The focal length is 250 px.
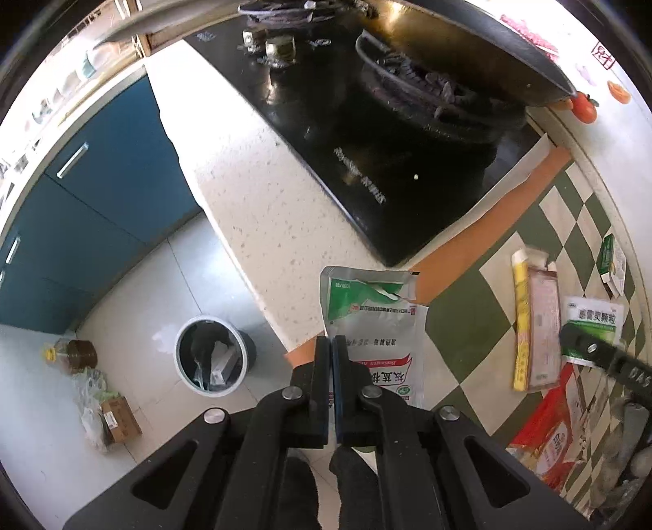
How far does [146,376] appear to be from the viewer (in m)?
0.850

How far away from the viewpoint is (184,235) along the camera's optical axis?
1.006 meters

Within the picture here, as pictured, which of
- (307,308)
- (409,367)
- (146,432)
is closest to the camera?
(409,367)

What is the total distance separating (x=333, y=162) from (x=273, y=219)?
0.220 ft

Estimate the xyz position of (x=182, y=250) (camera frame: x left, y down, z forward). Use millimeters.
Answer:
(647, -128, 990)

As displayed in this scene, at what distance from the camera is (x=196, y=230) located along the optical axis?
1.013 m

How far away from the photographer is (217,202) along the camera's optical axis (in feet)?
0.595

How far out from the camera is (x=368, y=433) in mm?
64

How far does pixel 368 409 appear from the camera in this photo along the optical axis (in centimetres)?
7.2

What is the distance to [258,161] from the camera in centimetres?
19.0

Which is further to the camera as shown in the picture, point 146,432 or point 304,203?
point 146,432

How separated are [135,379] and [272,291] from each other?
1.178 meters

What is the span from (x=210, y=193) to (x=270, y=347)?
32.43 inches

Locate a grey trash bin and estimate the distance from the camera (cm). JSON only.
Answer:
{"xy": [212, 355], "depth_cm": 77.2}

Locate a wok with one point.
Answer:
[469,45]

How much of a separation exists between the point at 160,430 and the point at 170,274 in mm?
734

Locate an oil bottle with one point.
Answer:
[69, 355]

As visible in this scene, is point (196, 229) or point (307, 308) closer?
point (307, 308)

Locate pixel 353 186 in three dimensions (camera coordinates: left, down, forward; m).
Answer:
(-0.021, -0.071, 0.180)

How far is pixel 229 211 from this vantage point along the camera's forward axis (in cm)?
18.0

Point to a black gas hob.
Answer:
[367, 122]
